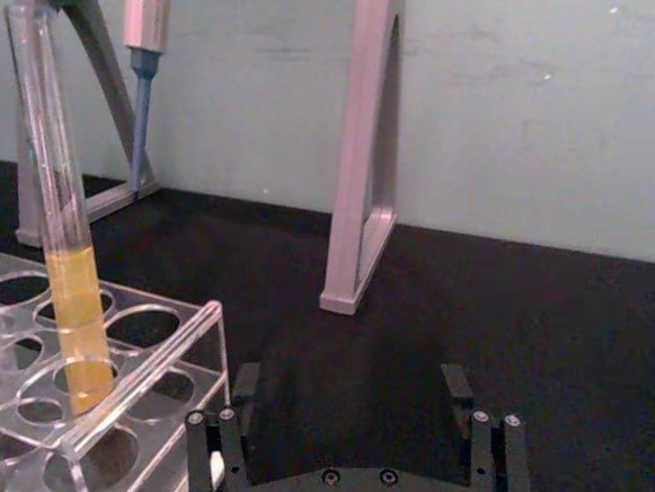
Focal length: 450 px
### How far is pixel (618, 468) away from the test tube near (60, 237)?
roughly 10.7 in

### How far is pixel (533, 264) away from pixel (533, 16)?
roughly 8.2 in

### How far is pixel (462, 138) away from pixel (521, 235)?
roughly 4.4 in

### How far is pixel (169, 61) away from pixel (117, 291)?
roughly 13.6 in

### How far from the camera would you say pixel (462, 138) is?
roughly 16.2 in

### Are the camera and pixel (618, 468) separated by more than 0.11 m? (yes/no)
yes

